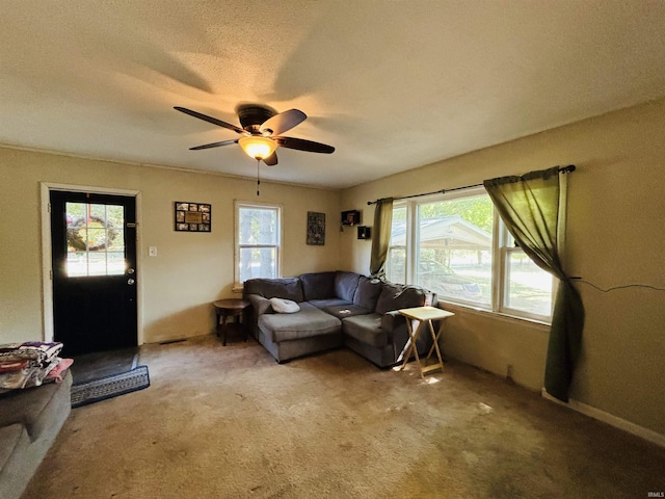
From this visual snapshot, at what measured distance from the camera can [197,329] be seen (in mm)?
4129

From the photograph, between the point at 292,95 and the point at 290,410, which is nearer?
the point at 292,95

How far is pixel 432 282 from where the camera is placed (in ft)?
12.3

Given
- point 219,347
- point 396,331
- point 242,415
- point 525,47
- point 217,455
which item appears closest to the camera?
point 525,47

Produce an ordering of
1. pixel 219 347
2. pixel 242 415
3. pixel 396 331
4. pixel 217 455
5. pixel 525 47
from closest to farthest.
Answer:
pixel 525 47 → pixel 217 455 → pixel 242 415 → pixel 396 331 → pixel 219 347

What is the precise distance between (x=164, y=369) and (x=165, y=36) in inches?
120

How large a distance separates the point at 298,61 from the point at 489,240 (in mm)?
2620

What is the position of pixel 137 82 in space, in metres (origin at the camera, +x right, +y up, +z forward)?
(-1.26, 1.08, 1.79)

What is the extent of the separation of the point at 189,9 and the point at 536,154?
290cm

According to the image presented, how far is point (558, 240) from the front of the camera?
2443 millimetres

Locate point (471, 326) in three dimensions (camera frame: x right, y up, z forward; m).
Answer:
(1.60, -0.89, 3.20)

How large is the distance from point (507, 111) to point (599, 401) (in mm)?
2442

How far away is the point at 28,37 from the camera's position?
4.60ft

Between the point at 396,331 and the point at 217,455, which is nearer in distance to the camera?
the point at 217,455

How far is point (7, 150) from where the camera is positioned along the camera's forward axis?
301 cm

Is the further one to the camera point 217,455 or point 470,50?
point 217,455

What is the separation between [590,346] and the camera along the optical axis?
2.29 meters

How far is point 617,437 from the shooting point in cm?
204

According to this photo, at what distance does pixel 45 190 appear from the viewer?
3176 mm

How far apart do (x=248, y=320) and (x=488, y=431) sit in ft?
10.7

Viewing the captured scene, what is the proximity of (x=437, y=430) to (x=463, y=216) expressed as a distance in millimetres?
2287

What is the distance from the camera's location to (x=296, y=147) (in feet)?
7.33

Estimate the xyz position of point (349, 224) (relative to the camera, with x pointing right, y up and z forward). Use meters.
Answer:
(0.31, 0.46, 5.00)
